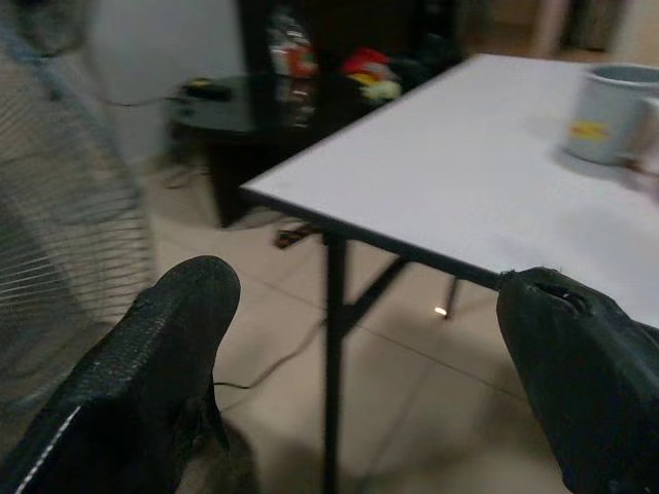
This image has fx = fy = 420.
spatial distance the surface at (193, 354) to the surface at (406, 402) (m): 0.89
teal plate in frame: no
